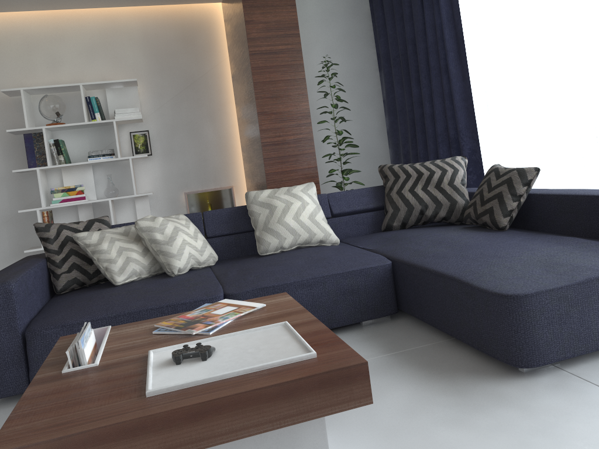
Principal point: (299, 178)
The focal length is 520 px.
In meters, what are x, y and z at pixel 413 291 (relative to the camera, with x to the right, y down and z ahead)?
(0.53, 0.52, 2.39)

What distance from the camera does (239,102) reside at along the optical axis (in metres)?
4.99

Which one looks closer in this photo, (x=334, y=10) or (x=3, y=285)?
(x=3, y=285)

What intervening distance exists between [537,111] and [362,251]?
5.64 ft

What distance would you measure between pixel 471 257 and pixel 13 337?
1.94 m

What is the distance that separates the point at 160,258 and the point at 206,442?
5.68ft

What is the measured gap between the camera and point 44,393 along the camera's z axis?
1.27 m

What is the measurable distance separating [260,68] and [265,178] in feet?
3.00

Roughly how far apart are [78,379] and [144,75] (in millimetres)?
4222

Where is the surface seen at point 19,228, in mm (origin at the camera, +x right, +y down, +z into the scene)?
(-2618, 472, 4832)

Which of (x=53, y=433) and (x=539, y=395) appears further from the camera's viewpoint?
(x=539, y=395)

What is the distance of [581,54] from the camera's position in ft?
10.3

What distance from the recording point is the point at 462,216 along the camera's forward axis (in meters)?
3.20

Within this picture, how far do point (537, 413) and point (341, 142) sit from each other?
3.68 m

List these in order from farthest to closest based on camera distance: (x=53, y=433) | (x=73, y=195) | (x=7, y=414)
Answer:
(x=73, y=195) > (x=7, y=414) > (x=53, y=433)

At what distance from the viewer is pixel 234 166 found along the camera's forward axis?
5.37 metres

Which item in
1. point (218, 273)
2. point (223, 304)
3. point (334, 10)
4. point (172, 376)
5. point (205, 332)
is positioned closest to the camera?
point (172, 376)

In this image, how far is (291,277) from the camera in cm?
242

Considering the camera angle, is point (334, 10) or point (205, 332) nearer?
point (205, 332)

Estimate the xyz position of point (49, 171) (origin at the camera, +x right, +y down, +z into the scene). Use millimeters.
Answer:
(-2374, -70, 4904)

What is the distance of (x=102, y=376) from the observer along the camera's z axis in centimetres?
133

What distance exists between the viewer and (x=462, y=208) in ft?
10.5

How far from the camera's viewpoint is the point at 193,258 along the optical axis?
9.34 ft
